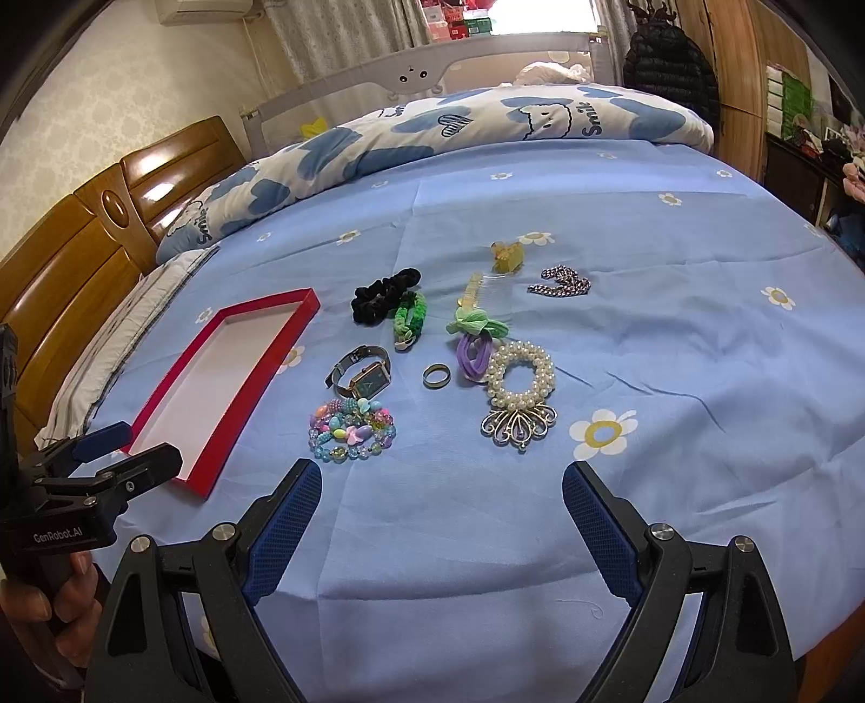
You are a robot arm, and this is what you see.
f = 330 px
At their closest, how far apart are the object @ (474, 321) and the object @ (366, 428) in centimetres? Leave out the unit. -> 8.6
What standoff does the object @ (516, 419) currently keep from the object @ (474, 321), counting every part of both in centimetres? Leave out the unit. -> 1.3
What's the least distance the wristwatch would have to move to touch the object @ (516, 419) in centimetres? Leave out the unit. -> 8.5
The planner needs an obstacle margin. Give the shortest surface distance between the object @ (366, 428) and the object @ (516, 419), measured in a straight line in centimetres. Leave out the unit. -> 6.5
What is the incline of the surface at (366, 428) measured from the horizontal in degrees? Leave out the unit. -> 8
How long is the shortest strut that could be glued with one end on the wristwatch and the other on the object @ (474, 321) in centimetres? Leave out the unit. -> 6.0
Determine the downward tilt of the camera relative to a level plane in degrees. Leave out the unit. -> 40
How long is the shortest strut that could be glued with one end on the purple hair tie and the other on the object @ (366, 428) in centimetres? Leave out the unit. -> 6.5
